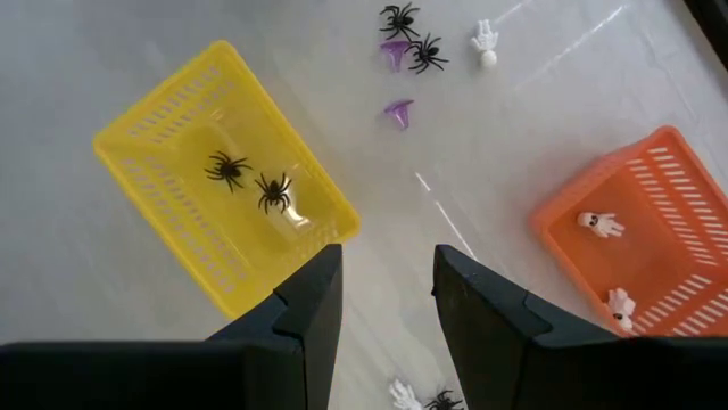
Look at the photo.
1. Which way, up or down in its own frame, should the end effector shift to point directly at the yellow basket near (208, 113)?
up
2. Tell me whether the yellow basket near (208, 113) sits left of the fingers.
yes
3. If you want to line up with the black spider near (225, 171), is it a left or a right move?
left
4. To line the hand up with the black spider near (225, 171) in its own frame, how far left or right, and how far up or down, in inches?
4.7 to the left / 0.9 down
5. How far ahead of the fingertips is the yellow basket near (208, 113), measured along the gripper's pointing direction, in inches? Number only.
7.6
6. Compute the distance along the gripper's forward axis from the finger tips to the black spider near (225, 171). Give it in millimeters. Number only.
186
